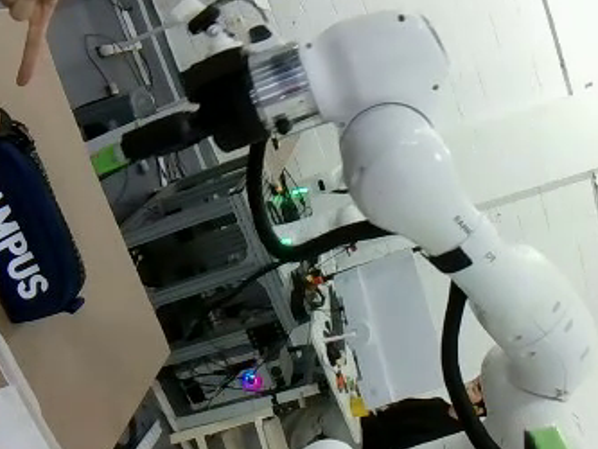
Checking pixel (79,61) against pixel (370,79), the one with less depth is pixel (370,79).
Along the camera's viewing axis, pixel (528,33) is 3.46 metres out.
Looking at pixel (460,119) and pixel (297,426), the one further back is pixel (460,119).
Seen from the camera, pixel (584,65) lies at a depth of 3.47 metres.
